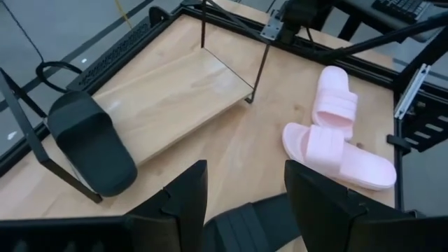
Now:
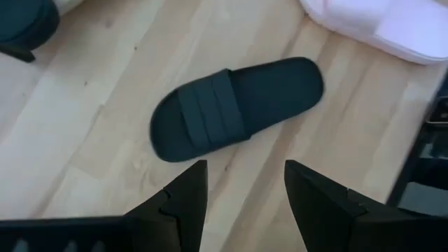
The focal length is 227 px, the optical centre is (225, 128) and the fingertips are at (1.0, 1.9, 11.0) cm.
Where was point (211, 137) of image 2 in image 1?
out of view
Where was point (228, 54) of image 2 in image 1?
[245, 192]
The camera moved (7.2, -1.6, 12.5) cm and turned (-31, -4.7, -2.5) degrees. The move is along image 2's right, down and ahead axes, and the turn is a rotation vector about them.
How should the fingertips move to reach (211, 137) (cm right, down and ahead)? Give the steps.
Match in image 1: out of view, so can't triangulate
Depth by eye ≈ 27.9 cm
Right of the camera = (x − centre x) × depth / focal length = (211 − 225) × 27.9 / 227 = -1.7 cm
Down from the camera = (y − centre y) × depth / focal length = (137 − 128) × 27.9 / 227 = 1.1 cm
Offset = (right, down, depth) − fingertips = (-1.7, 1.1, 27.9) − (1.0, 1.9, 11.0) = (-2.7, -0.8, 16.9) cm
Between the fingers? no
